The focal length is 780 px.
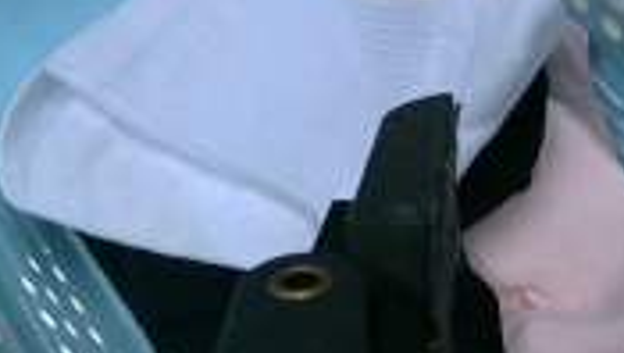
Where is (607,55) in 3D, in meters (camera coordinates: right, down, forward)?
(0.095, -0.039, 0.237)

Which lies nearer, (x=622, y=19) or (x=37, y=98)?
(x=622, y=19)

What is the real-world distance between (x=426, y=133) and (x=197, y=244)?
0.146m

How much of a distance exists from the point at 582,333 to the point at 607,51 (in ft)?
0.310

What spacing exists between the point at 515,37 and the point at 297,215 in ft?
0.252

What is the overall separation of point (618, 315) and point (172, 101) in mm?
141

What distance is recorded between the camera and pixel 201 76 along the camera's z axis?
0.797ft

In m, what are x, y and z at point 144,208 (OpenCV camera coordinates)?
(-0.045, 0.008, 0.236)

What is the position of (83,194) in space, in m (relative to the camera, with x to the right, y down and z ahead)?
(-0.062, 0.004, 0.239)

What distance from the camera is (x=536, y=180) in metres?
0.229

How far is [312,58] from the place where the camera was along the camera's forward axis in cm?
23.6

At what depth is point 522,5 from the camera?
0.199m

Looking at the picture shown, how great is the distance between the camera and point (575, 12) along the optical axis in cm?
24.0

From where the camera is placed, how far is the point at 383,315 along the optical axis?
7.7 centimetres

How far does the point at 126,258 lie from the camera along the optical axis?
0.789 ft

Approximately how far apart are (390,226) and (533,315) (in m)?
0.140

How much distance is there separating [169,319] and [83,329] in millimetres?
35

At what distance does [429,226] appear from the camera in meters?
0.074

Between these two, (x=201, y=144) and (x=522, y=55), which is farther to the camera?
(x=201, y=144)

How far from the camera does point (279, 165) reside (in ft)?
0.741
